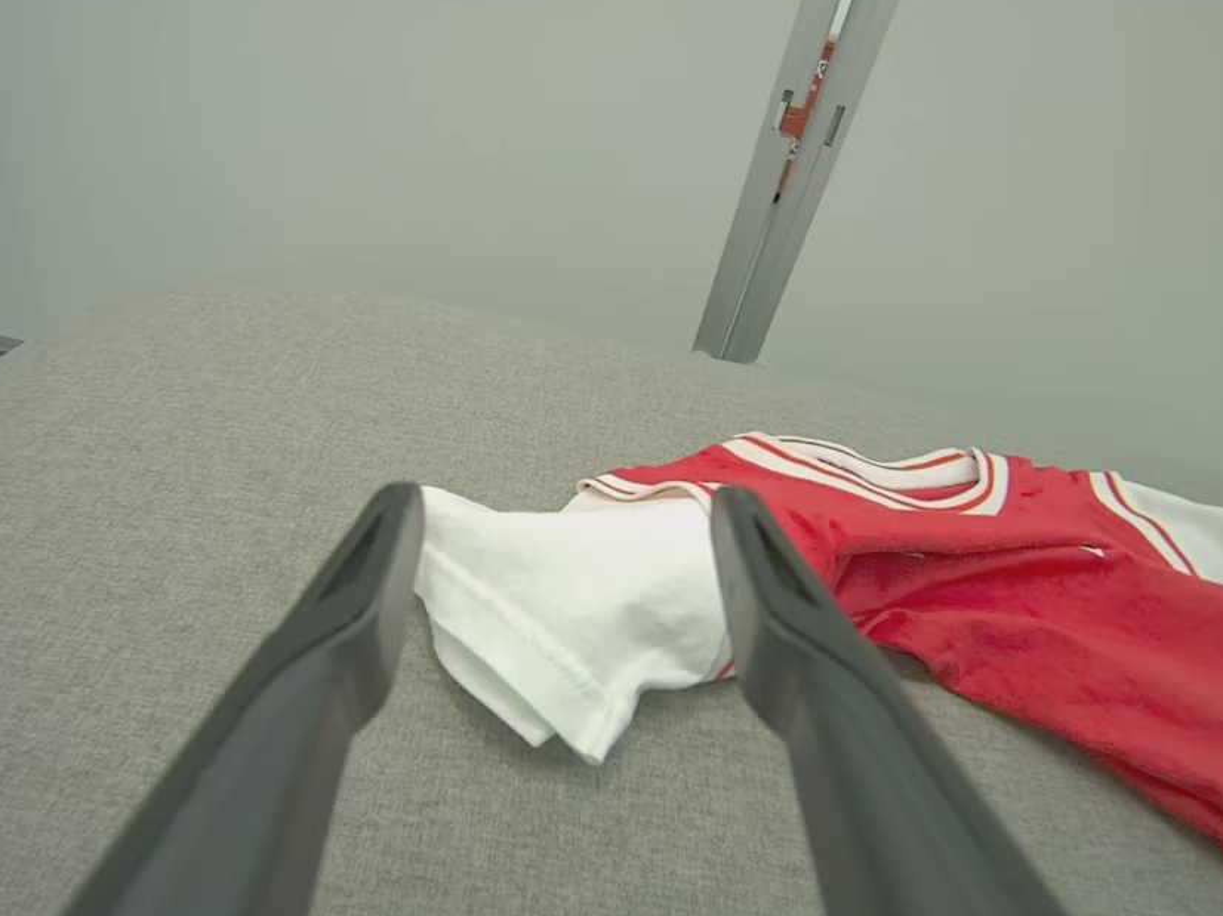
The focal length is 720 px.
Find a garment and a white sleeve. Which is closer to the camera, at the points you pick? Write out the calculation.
Garment: pixel (1127, 613), depth ≈ 27.7 cm
White sleeve: pixel (575, 605), depth ≈ 20.5 cm
Depths: 20.5 < 27.7
Closer: white sleeve
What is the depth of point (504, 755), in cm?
20.8
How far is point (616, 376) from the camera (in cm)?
41.3
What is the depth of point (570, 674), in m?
0.20
